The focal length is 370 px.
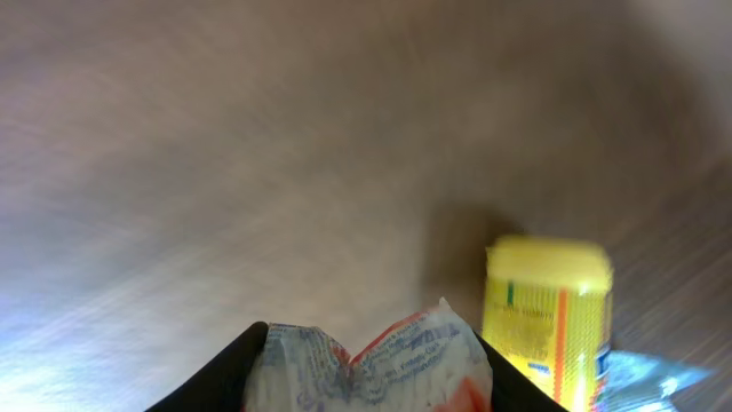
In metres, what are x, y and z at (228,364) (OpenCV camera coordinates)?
(-0.025, 0.030, 0.070)

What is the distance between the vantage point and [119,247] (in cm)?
18.7

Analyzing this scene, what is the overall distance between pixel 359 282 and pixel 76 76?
18.5 centimetres

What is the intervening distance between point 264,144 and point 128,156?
0.230 feet

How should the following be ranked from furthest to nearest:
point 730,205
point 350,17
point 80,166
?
point 730,205
point 350,17
point 80,166

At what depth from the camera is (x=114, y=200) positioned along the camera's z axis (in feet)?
0.622

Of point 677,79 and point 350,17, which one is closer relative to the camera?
point 350,17

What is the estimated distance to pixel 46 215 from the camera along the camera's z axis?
7.23 inches

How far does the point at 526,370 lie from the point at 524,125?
0.141 metres

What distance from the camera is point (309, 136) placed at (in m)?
0.208

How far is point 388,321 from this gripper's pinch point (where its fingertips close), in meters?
0.113

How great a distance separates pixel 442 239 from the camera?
21.3cm

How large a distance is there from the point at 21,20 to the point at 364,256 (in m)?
0.218

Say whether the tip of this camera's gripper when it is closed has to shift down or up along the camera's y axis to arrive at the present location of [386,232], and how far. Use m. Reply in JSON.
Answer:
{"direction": "up", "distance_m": 0.019}

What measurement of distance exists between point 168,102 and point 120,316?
113mm

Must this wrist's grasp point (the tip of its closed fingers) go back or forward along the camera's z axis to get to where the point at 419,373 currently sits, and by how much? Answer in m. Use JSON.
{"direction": "back", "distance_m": 0.024}

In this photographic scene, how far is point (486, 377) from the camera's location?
66 millimetres

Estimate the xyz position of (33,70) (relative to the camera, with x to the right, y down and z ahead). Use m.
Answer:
(-0.170, -0.069, 0.190)

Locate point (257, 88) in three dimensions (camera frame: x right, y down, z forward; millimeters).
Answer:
(-58, -65, 207)

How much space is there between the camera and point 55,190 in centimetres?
18.6

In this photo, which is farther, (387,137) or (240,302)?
(387,137)

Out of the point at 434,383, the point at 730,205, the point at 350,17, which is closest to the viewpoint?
the point at 434,383

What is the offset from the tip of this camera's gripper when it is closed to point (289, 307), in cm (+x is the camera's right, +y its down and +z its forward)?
(-3.8, 1.9, 10.2)

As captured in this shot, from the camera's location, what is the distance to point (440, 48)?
0.226 meters

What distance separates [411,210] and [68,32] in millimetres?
207

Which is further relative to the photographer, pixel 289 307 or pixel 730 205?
pixel 730 205

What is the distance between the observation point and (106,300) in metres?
0.184
